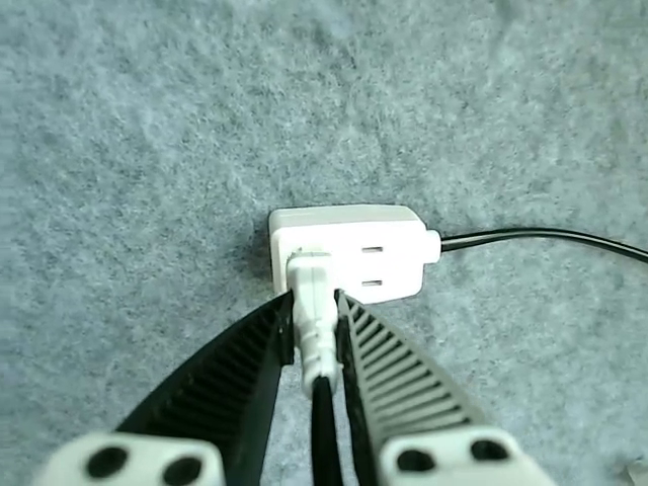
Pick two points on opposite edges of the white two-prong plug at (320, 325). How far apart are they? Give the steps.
Actual span ≈ 1.2 cm
Endpoints: (294, 328), (336, 324)
Span in pixels = sqrt((336 - 294)^2 + (328 - 324)^2) = 42 px
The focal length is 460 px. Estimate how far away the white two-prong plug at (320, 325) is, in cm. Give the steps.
Distance = focal length * actual span / span in pixels = 460 * 1.2 / 42 = 13.1 cm
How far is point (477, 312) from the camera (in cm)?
18.2
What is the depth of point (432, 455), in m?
0.07
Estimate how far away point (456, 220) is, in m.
0.16
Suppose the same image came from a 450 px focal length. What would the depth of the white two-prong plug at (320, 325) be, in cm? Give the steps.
Distance = focal length * actual span / span in pixels = 450 * 1.2 / 42 = 12.9 cm
